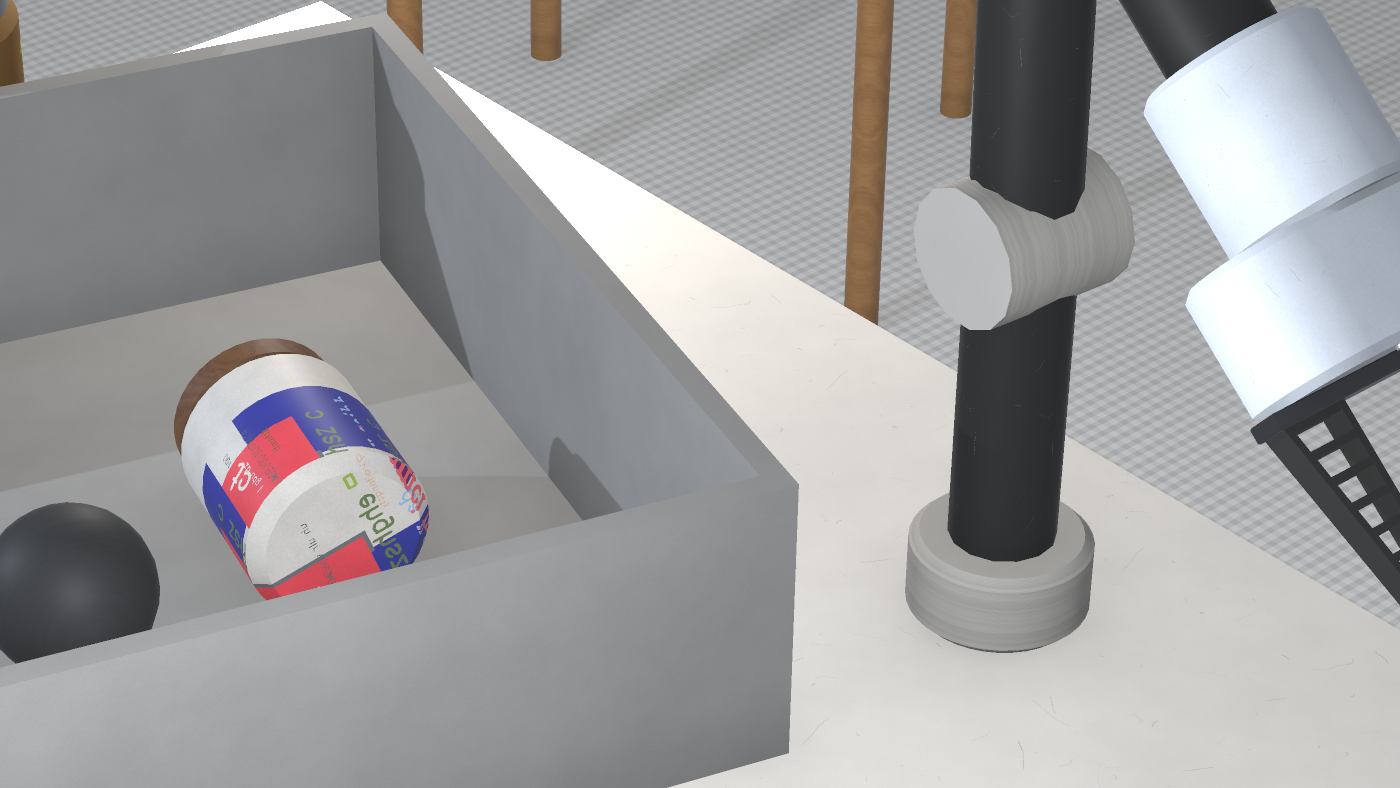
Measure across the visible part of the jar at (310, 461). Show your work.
Physical size ≈ 7.3 cm
Edges: (215, 522), (375, 421)
Apparent size = √((375 - 215)² + (522 - 421)²) = 189 px
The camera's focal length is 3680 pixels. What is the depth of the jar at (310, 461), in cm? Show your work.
Distance = focal length · physical size / apparent size = 3680 · 7.3 / 189 = 142.1 cm
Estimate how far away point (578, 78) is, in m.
3.312
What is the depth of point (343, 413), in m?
1.413
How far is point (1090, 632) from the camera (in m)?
1.428
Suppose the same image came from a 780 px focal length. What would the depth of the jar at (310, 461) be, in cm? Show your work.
Distance = focal length · physical size / apparent size = 780 · 7.3 / 189 = 30.1 cm
